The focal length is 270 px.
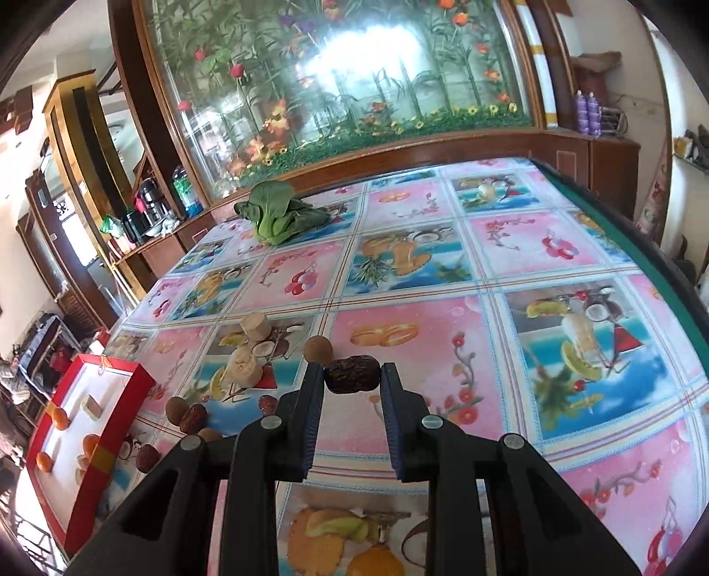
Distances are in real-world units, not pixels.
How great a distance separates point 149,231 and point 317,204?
1.362 m

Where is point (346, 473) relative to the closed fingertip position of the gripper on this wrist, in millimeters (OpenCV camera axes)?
(-4, 60, 1)

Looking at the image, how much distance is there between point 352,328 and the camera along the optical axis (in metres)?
0.220

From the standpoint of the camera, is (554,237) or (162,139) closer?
(554,237)

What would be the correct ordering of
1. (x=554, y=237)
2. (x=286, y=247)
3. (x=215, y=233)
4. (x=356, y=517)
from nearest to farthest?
1. (x=356, y=517)
2. (x=554, y=237)
3. (x=286, y=247)
4. (x=215, y=233)

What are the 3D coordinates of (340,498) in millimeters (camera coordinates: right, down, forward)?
(-6, 107, 119)

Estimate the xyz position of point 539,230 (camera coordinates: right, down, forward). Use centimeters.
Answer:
(21.2, -7.8, 24.7)

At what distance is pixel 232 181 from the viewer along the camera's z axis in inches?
49.72

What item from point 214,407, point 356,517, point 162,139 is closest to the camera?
point 356,517

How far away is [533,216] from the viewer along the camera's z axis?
274 millimetres

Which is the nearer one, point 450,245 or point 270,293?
point 450,245

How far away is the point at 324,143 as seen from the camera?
1.124m

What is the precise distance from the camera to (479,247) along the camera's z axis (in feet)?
0.842

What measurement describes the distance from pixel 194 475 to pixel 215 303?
0.315 m

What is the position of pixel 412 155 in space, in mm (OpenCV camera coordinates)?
(259, -614, 1028)

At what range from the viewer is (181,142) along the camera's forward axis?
3.533 ft

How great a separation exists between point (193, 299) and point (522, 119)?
1405mm

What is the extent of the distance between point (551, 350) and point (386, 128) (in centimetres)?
120.6

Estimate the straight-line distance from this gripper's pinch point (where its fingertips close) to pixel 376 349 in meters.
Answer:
0.069

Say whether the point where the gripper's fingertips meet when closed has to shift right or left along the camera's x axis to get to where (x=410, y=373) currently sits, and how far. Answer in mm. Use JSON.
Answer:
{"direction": "right", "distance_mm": 38}

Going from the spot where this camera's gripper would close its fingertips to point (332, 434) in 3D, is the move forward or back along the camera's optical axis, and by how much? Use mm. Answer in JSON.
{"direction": "forward", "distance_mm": 23}

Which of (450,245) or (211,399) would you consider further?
(450,245)

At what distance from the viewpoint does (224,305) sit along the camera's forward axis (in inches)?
12.60

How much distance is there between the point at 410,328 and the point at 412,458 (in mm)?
140

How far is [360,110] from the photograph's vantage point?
1.017 meters

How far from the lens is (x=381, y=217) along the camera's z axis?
1.256 ft

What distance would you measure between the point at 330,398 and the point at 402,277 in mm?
134
